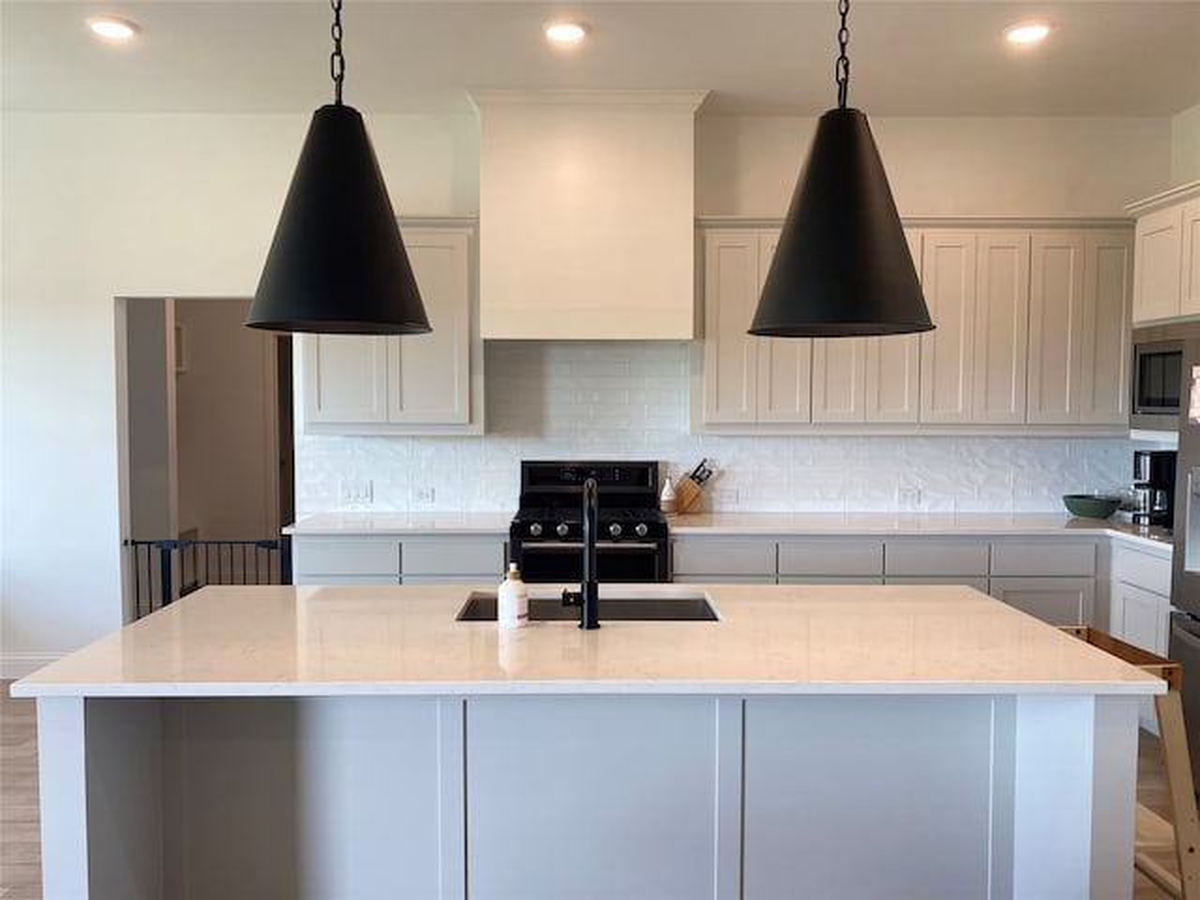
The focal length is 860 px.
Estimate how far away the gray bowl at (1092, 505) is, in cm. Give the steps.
Endpoints: (1063, 501), (1121, 504)
Real size ≈ 29.1 cm
Size in the image = √((1121 − 1063)² + (504 − 501)²) = 58 px
Depth = focal length × real size / size in the image = 860 × 29.1 / 58 = 431.5 cm
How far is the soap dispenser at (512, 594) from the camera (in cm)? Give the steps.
Endpoints: (512, 562), (512, 628)
Real size ≈ 16.5 cm
Size in the image = 628 − 562 = 66 px
Depth = focal length × real size / size in the image = 860 × 16.5 / 66 = 215.0 cm
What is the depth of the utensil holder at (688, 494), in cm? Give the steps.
Endpoints: (686, 473), (686, 514)
Real size ≈ 21.0 cm
Size in the image = 514 − 473 = 41 px
Depth = focal length × real size / size in the image = 860 × 21.0 / 41 = 440.5 cm
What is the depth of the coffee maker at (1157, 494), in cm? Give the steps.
Endpoints: (1155, 449), (1151, 526)
Real size ≈ 35.6 cm
Size in the image = √((1155 − 1151)² + (526 − 449)²) = 77 px
Depth = focal length × real size / size in the image = 860 × 35.6 / 77 = 397.6 cm
